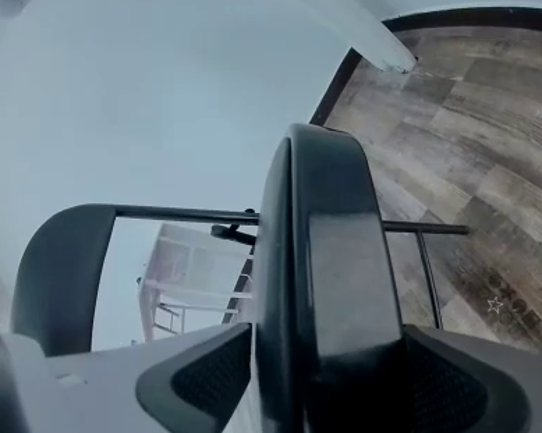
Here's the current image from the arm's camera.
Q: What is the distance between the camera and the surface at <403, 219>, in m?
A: ~0.552 m.
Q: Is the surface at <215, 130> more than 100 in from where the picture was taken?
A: Nope.
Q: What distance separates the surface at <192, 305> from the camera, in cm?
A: ~194.7 cm.
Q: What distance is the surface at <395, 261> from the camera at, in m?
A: ~0.546 m.
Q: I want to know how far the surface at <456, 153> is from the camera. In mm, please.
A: ~419 mm.
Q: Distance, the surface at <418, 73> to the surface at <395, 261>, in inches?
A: ~28.1 in.
